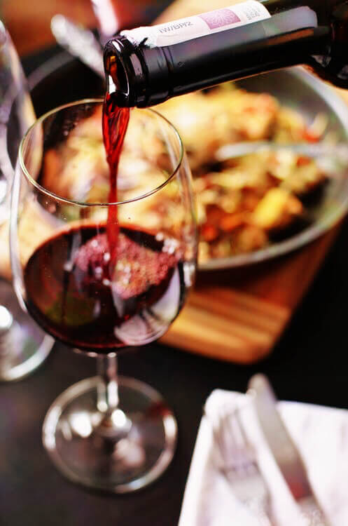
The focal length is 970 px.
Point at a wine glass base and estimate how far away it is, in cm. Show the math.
Location: (111, 444)
Edges: (43, 431), (176, 441)
Size in the image = sqrt((176 - 43)**2 + (441 - 431)**2) = 133 px
Physical size ~ 7.7 cm
Distance = focal length * physical size / size in the image = 970 * 7.7 / 133 = 56.2 cm
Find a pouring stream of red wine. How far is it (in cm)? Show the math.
Location: (113, 153)
Edges: (112, 261), (113, 96)
Size in the image = sqrt((113 - 112)**2 + (261 - 96)**2) = 165 px
Physical size ~ 7.4 cm
Distance = focal length * physical size / size in the image = 970 * 7.4 / 165 = 43.5 cm
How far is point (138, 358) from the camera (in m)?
0.582
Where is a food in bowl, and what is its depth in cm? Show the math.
Location: (217, 184)
Edges: (47, 157), (328, 176)
Size in the image = sqrt((328 - 47)**2 + (176 - 157)**2) = 282 px
Physical size ~ 19.1 cm
Distance = focal length * physical size / size in the image = 970 * 19.1 / 282 = 65.7 cm
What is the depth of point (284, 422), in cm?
49.2
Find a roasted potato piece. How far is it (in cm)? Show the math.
Location: (276, 210)
Edges: (252, 222), (298, 199)
Size in the image = sqrt((298 - 252)**2 + (222 - 199)**2) = 51 px
Physical size ~ 3.4 cm
Distance = focal length * physical size / size in the image = 970 * 3.4 / 51 = 64.7 cm
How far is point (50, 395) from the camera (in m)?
0.560
